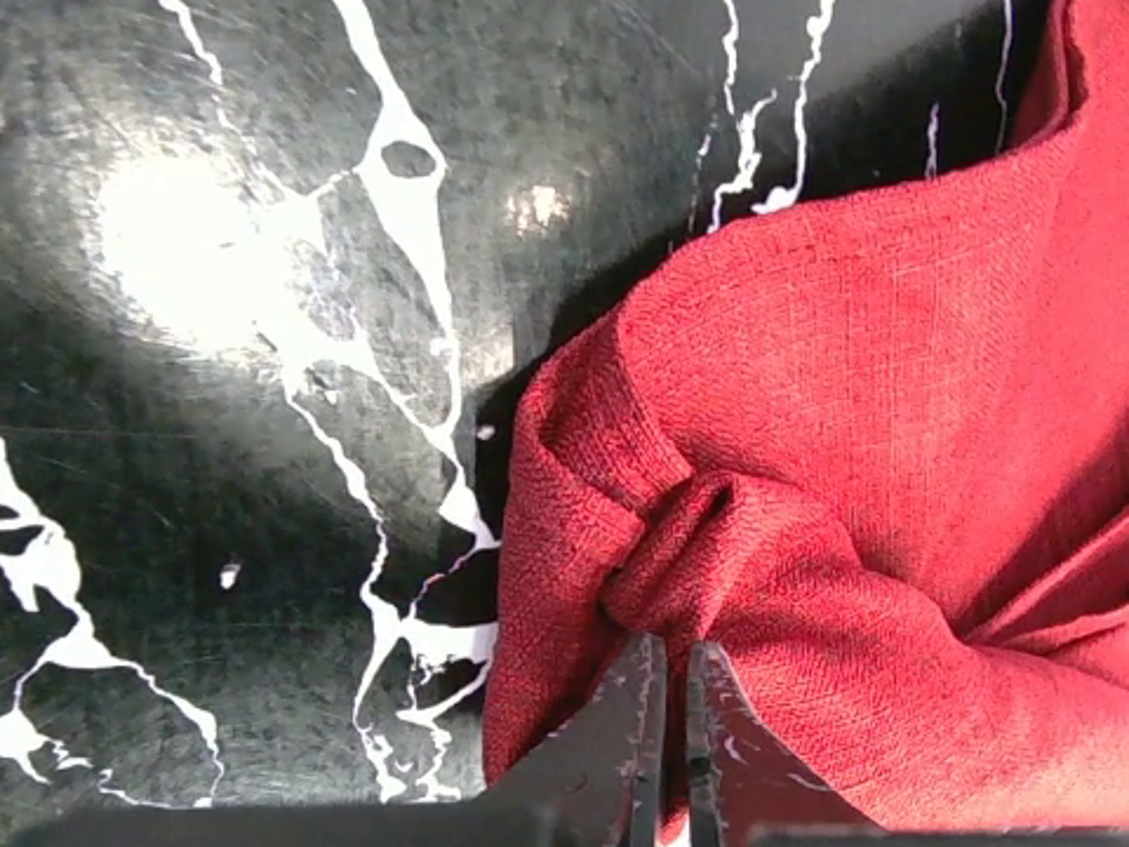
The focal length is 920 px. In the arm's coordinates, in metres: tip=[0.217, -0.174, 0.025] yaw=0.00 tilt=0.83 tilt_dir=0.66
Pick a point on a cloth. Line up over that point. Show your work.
Cloth: pixel (751, 591)
Where the gripper would land: (614, 619)
Error right in the picture ≈ 0.014 m
Error up in the picture ≈ 0.009 m
Picture right, in the arm's axes = (cos(yaw), sin(yaw)) = (cos(0.00), sin(0.00)) = (1.000, 0.000)
Picture up, in the arm's axes = (-sin(yaw), cos(yaw)) = (0.000, 1.000)
Move = error right × picture right + error up × picture up = 0.014 × (1.000, 0.000) + 0.009 × (0.000, 1.000) = (0.014, 0.009) m
Goal = tip + move = (0.217, -0.174) + (0.014, 0.009) = (0.231, -0.165) m
Distance to move = √(0.014² + 0.009²) = 0.017 m
Lined up before moving (within 0.02 m)? 0.017 < 0.02, so yes
